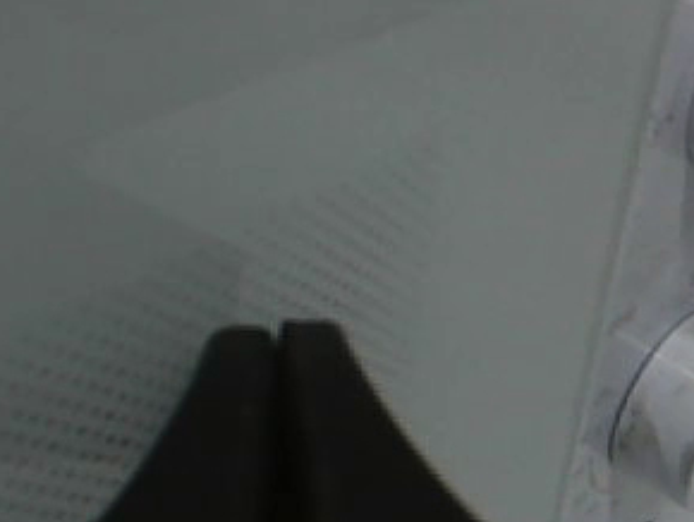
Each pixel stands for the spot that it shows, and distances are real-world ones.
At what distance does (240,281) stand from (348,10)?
30mm

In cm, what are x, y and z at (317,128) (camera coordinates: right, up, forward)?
(-0.3, 1.4, 12.3)

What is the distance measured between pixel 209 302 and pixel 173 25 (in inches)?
1.27

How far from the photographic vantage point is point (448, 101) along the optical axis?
0.140 meters

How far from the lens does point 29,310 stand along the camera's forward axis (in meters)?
0.104

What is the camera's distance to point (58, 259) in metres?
0.104

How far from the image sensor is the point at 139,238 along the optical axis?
11.0 centimetres

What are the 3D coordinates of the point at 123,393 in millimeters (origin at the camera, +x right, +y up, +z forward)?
(-22, -13, 118)

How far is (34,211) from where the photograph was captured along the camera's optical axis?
0.326 feet

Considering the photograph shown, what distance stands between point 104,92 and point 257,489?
0.036 m

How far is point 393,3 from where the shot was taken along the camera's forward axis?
124mm

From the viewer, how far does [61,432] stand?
11.4 cm

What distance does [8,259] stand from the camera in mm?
99

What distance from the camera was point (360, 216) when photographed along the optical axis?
0.448ft

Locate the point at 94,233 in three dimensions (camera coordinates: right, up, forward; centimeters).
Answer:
(-2.3, 0.2, 10.6)

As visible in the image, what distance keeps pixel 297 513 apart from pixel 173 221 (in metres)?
0.034
